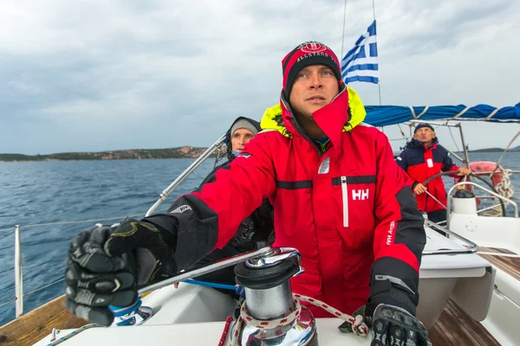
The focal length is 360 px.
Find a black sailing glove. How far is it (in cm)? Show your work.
Location: (113, 267)
Edges: (66, 303), (160, 234)
Span in the image = √((160 − 66)² + (303 − 234)²) = 117 px
Real span ≈ 18.3 cm
Distance = focal length × real span ÷ span in the image = 360 × 18.3 ÷ 117 = 56.3 cm
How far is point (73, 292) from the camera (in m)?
0.550
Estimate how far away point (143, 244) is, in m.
0.608
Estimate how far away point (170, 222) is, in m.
0.694
